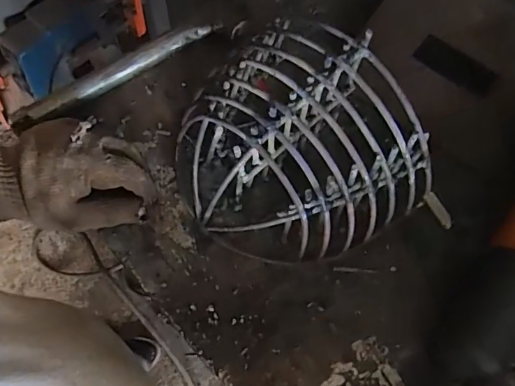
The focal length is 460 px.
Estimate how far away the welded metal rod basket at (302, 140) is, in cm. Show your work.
Edges: (175, 148), (429, 148)
Real span ≈ 22.5 cm
Span in the image = 429 − 175 = 254 px
Depth = focal length × real span ÷ span in the image = 460 × 22.5 ÷ 254 = 40.7 cm
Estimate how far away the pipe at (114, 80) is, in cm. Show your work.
Edges: (28, 119), (207, 25)
Real span ≈ 20.4 cm
Span in the image = √((207 − 28)² + (119 − 25)²) = 202 px
Depth = focal length × real span ÷ span in the image = 460 × 20.4 ÷ 202 = 46.5 cm
